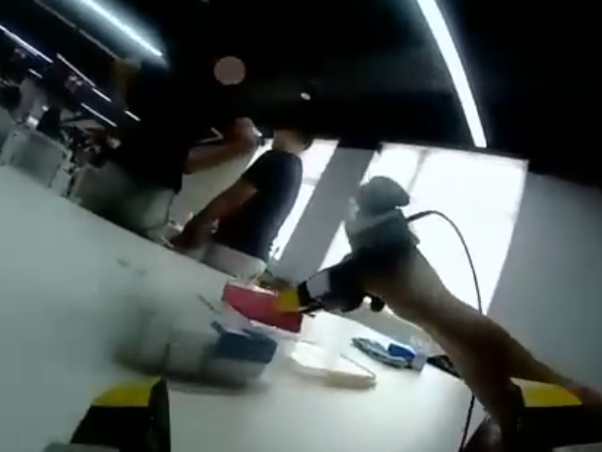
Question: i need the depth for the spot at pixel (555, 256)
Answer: 1.86 metres

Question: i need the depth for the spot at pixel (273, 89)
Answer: 3.84 metres

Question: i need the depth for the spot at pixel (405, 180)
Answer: 3.26 metres

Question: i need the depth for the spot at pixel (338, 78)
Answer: 3.14 metres

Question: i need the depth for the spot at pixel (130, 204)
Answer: 1.16 metres

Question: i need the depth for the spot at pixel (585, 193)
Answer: 1.81 metres

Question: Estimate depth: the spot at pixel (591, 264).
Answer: 1.60 metres

